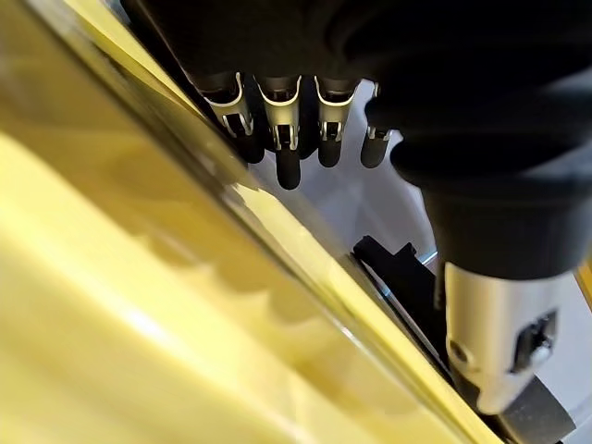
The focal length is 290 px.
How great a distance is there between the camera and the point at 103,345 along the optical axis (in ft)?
0.17

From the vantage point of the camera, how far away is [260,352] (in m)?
0.07

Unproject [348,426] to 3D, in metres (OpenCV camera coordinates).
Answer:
(0.012, 0.047, 0.073)

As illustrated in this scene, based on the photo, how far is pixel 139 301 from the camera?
5.3 cm

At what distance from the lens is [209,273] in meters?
0.06

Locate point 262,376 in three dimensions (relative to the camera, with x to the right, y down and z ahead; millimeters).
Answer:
(-9, 29, 62)

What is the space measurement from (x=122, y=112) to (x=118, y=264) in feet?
0.10

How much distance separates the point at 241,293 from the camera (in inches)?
2.57

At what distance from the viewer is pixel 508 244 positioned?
0.05 m

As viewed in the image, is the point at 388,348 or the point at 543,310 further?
the point at 388,348

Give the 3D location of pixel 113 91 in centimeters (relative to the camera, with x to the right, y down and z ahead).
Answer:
(-3.8, -2.9, 5.8)

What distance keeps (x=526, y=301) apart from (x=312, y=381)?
50mm

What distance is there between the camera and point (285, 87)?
0.11 metres

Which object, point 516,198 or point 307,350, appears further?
point 307,350

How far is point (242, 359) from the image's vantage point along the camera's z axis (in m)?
0.06

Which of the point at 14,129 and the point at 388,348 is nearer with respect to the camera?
the point at 14,129

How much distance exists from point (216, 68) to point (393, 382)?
0.10 m

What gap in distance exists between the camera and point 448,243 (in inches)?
2.55

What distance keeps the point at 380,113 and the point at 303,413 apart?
6.8 centimetres

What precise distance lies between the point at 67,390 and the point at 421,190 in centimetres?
7.9

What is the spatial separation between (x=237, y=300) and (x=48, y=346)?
3.3 cm
